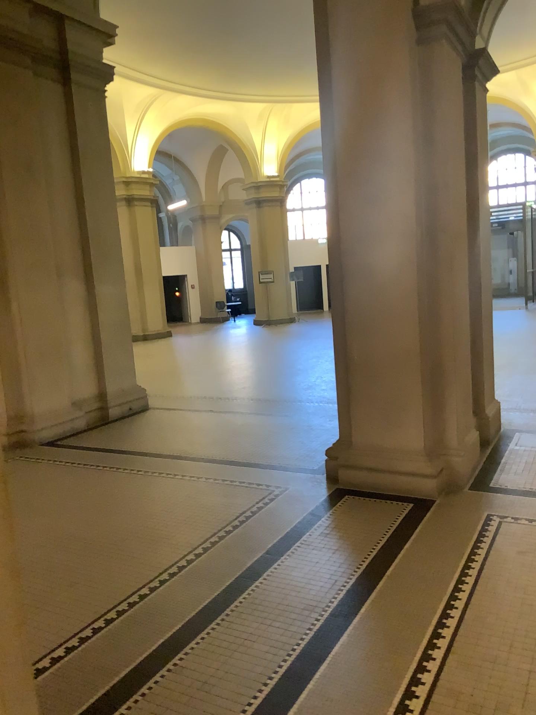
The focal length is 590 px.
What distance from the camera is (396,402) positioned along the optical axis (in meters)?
4.18

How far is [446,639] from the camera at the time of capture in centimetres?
247

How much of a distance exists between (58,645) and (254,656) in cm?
87

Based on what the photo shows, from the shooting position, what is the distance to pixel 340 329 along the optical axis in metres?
4.30

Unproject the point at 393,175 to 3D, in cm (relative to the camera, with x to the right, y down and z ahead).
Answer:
(85, -116, 396)

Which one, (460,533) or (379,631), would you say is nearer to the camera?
(379,631)

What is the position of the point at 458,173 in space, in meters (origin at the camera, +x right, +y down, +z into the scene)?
(1.31, -1.21, 4.07)

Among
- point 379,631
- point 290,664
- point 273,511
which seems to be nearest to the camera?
point 290,664

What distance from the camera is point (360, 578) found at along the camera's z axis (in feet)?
9.87

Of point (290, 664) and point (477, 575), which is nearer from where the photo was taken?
point (290, 664)

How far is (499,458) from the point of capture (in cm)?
464

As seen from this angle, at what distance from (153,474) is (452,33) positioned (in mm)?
3987

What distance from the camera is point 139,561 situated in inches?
133

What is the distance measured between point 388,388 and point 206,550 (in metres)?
1.67

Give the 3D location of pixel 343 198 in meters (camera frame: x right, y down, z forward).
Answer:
(0.53, -1.05, 4.13)

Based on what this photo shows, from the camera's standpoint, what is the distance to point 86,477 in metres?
4.95

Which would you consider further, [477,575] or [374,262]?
[374,262]

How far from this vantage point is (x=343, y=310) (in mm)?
4270

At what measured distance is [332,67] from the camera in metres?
4.03

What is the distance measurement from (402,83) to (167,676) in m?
3.64

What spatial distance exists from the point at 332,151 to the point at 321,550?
8.67 ft

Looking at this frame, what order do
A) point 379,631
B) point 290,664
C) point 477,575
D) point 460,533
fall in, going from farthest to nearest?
1. point 460,533
2. point 477,575
3. point 379,631
4. point 290,664

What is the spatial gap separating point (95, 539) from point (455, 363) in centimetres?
268
